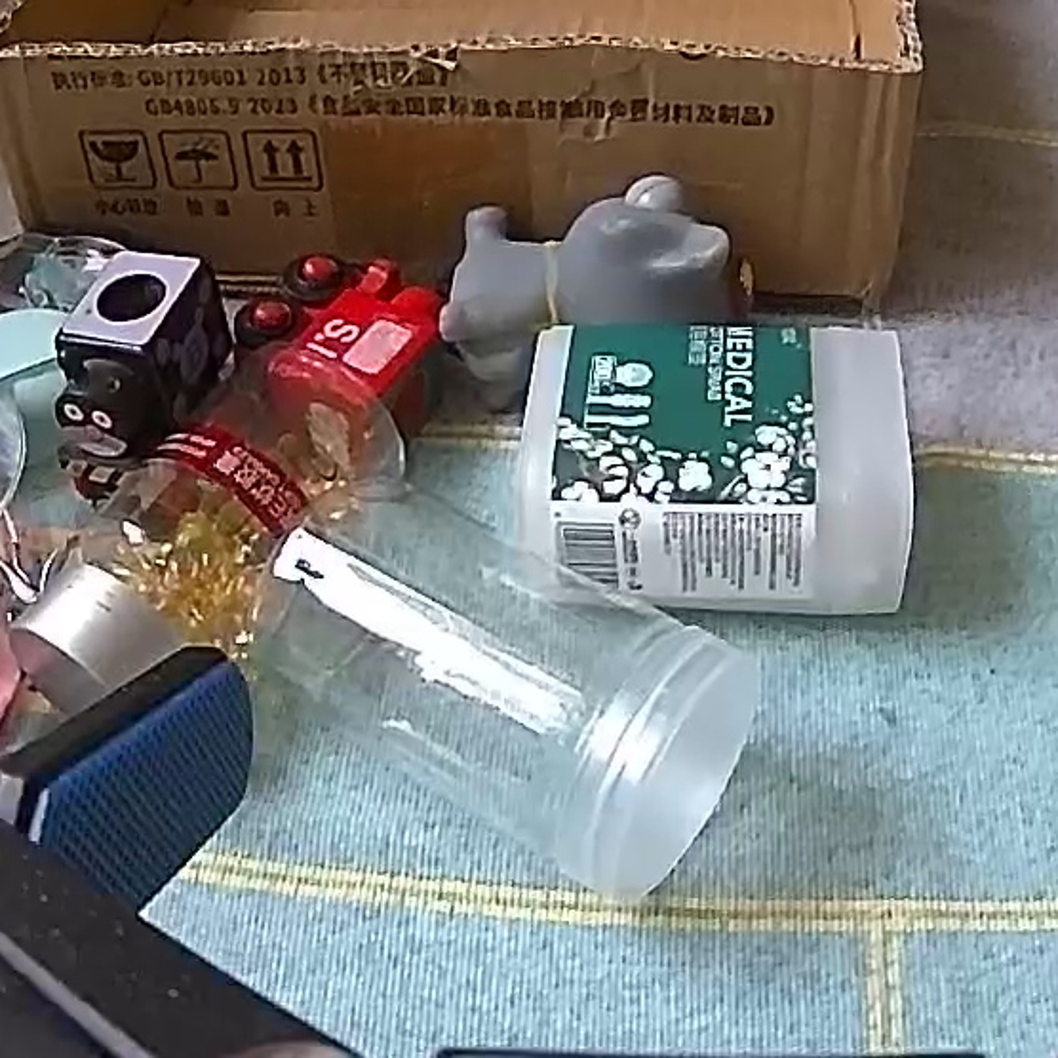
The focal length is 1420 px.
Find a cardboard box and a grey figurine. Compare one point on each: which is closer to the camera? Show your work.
Cardboard box: at (383, 2), depth ~ 48.1 cm
Grey figurine: at (638, 261), depth ~ 32.5 cm
Depths: 32.5 < 48.1
Closer to the camera: grey figurine
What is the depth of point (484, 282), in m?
0.344
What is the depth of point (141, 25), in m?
0.438
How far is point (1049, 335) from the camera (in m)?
0.388
